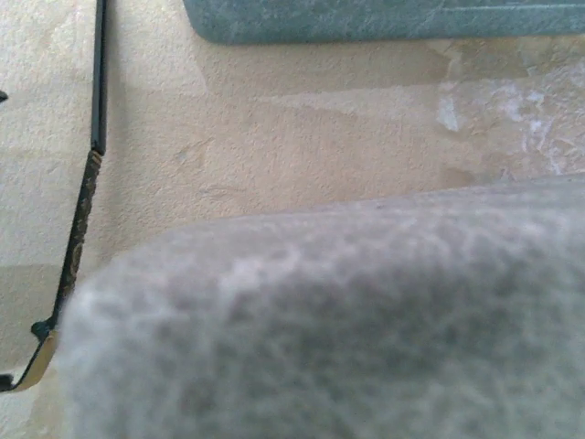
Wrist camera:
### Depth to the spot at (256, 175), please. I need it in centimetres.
~10.5 centimetres

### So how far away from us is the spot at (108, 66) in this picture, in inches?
~4.0 inches

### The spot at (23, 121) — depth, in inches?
~3.8 inches

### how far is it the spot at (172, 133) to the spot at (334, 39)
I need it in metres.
~0.057 metres

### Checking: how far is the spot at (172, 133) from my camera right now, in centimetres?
~10.2 centimetres

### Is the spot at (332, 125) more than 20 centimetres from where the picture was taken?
no

